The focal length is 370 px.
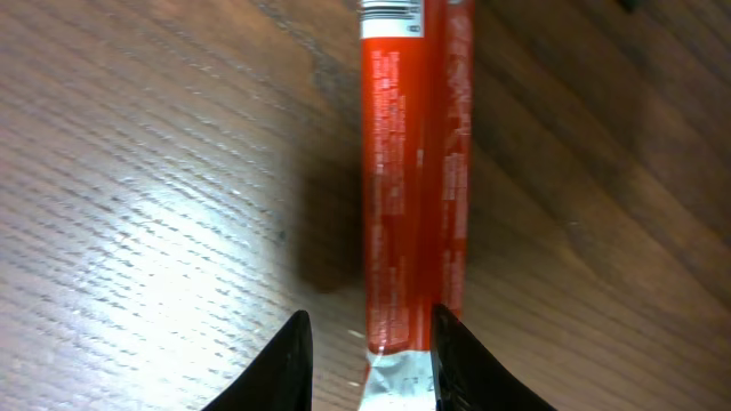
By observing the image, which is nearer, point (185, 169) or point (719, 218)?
point (185, 169)

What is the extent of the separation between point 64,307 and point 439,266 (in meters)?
0.105

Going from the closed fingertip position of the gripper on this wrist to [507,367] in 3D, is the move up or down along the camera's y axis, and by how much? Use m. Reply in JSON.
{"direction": "down", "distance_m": 0.020}

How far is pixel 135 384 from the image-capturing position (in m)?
0.109

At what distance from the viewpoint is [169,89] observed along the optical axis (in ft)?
0.304

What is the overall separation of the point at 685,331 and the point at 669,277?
2.4cm

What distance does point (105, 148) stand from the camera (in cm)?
9.4

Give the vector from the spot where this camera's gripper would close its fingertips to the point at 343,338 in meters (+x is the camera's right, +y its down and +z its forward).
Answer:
(-0.006, 0.007, 0.019)

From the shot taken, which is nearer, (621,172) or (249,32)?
(249,32)

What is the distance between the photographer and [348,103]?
99 millimetres

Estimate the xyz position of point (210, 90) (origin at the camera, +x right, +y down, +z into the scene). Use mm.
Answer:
(-39, -29, 94)

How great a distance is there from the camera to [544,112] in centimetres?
10.6

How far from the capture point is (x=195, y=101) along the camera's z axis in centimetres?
9.4

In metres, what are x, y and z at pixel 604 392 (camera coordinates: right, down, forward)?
(0.087, 0.068, 0.132)

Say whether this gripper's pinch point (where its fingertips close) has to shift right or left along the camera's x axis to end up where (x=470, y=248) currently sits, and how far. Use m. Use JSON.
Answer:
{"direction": "right", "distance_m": 0.033}

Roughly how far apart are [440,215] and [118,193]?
0.086 meters

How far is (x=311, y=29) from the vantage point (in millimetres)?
94

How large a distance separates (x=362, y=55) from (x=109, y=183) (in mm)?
74

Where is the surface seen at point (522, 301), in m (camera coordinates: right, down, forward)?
(0.052, 0.032, 0.119)

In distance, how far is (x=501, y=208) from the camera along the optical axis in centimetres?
11.1

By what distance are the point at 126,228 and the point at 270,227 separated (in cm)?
3.8

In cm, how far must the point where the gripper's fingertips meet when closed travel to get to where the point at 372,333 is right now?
1.1

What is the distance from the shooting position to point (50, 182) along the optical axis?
0.308 feet

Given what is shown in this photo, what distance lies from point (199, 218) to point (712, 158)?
15.8 cm
